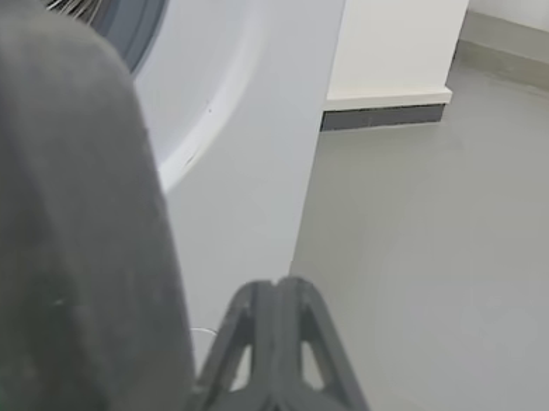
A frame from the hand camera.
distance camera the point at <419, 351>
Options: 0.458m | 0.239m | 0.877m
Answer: 0.877m
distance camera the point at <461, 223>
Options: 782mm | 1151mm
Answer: 1151mm
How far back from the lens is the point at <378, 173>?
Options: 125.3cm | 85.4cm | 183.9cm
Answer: 125.3cm
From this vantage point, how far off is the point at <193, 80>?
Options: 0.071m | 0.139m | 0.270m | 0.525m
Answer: 0.525m
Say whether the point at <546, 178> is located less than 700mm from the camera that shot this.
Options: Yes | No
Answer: No
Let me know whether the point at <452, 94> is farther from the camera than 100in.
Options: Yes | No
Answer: No
